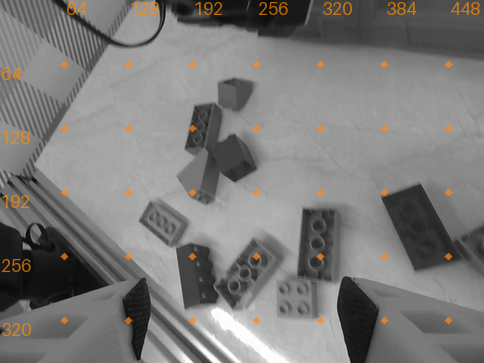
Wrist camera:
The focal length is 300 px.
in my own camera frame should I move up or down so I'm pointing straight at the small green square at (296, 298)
Down.

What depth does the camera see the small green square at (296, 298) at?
25.5 centimeters.

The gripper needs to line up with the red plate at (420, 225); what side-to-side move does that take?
Right: 14.0 centimeters.

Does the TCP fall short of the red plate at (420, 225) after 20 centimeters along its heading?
No.

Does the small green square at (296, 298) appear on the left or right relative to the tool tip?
Right.

